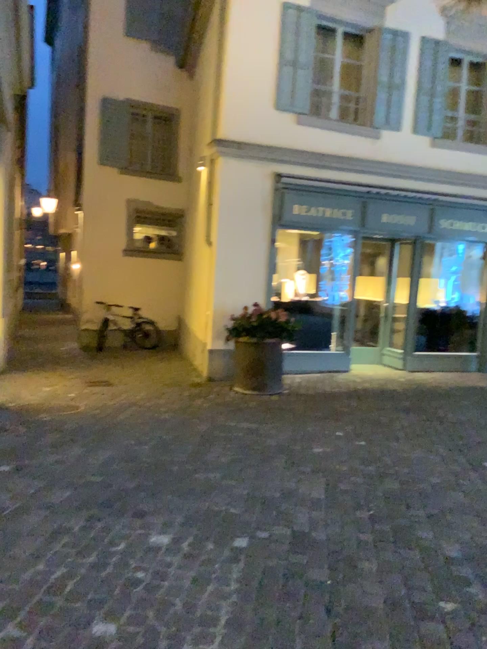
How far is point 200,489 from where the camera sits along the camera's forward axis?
3283mm

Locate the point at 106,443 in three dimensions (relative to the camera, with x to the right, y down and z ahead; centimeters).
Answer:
(-103, 95, 404)

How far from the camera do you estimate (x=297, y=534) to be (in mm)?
2738

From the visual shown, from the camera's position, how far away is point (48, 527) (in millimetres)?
2650

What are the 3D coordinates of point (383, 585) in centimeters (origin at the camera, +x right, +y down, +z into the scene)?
(60, 115, 230)

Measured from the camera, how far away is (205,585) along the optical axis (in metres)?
2.21

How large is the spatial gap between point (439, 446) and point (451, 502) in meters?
1.26

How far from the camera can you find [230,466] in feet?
12.3

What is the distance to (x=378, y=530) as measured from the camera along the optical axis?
9.36ft

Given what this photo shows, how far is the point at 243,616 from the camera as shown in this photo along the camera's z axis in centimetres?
202

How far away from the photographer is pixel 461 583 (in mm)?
2355

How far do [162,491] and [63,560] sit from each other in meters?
0.91

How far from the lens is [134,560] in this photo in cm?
238

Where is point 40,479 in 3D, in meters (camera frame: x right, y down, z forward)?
(-1.23, 0.99, 3.27)
